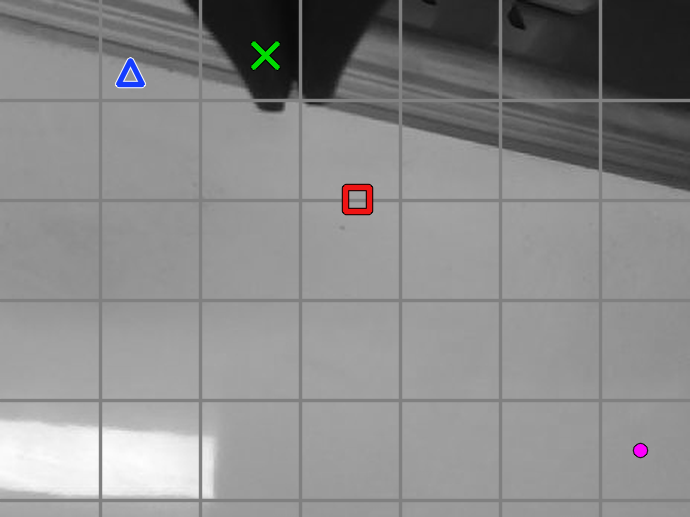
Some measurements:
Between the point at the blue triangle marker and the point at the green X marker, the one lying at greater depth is the point at the blue triangle marker.
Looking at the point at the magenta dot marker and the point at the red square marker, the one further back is the point at the magenta dot marker.
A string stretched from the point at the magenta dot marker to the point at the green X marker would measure 16.9 cm.
